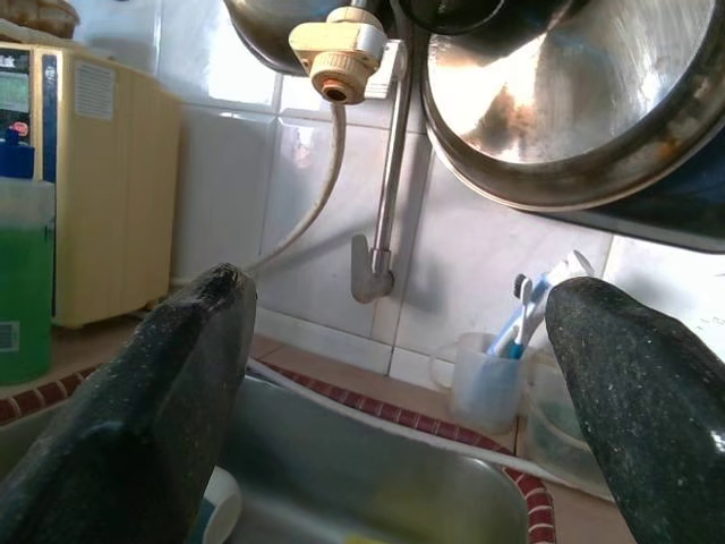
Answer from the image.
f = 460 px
Estimate the true distance between the surface at <536, 443> and the surface at <64, 231>. Round it.
=> The distance from the surface at <536, 443> to the surface at <64, 231> is 0.47 metres.
Camera distance of the surface at <114, 362>? Round it.
=> Along the camera's viewing axis, the surface at <114, 362> is 0.06 metres out.
Depth estimate for the surface at <644, 520>, please. Round it.
=> The surface at <644, 520> appears at a camera distance of 0.07 metres.
what depth is the surface at <542, 252> at
Round it.
=> The surface at <542, 252> lies at roughly 0.46 metres from the camera.
does the surface at <264, 483> exceed 0.2 metres in distance from the camera
=> yes
Where along the depth axis is the surface at <64, 231>, counting from the camera? Round it.
=> The surface at <64, 231> appears at a camera distance of 0.43 metres.
does the surface at <419, 48> sit further than 0.2 metres away from the lens
=> yes
need distance the surface at <644, 520> to the surface at <264, 483>
Round it.
=> Measured point to point, the surface at <644, 520> and the surface at <264, 483> are 0.49 metres apart.
